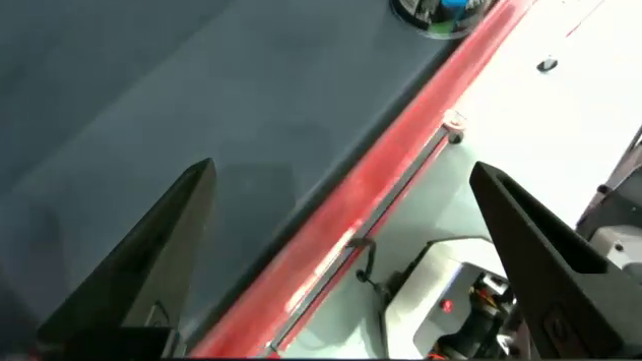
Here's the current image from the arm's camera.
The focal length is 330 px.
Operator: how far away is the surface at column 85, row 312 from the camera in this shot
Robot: Maybe 67 millimetres.
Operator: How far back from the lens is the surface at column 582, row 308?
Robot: 74 millimetres, roughly.
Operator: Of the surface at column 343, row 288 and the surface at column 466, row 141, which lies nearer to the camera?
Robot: The surface at column 343, row 288 is closer to the camera.
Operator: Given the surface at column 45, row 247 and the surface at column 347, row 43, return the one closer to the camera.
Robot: Should be the surface at column 45, row 247.
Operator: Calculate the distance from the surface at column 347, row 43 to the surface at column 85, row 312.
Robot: Somewhere around 226 millimetres.
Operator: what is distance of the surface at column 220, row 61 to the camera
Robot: Depth: 234 millimetres.
